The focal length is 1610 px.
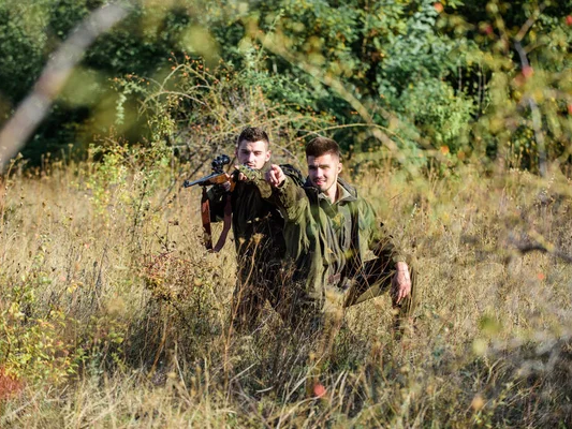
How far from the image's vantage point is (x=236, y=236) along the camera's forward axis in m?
8.26

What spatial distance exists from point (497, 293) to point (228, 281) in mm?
1594

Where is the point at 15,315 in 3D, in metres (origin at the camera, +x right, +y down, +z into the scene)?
(-1.13, 0.42, 6.70)

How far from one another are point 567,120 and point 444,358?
163 cm

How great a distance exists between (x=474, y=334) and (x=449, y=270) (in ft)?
5.30

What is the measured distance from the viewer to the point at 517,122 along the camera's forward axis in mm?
5763

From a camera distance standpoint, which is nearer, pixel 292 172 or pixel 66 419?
pixel 66 419

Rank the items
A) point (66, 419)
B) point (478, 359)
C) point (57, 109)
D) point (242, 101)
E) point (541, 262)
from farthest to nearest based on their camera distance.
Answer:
point (57, 109) → point (242, 101) → point (541, 262) → point (478, 359) → point (66, 419)

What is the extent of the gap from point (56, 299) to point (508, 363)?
8.74 ft

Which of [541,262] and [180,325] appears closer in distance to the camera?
[180,325]

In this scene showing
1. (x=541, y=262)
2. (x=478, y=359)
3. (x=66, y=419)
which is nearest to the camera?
(x=66, y=419)

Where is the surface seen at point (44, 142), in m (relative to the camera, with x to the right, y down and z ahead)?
(-3.67, -1.10, 24.46)

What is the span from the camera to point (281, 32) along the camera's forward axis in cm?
1725

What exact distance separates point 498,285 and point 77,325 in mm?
2720

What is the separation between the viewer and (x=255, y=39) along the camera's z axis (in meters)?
16.5

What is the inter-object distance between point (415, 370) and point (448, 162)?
96 centimetres

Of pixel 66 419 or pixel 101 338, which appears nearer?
pixel 66 419

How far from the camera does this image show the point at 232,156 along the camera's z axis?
14552 millimetres

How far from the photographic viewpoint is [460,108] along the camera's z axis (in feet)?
56.8

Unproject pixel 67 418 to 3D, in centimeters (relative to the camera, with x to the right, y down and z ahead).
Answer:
(-89, 83, 657)

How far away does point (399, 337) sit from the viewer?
27.2 feet

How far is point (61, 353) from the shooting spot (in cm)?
781

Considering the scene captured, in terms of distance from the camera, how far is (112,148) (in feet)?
42.2
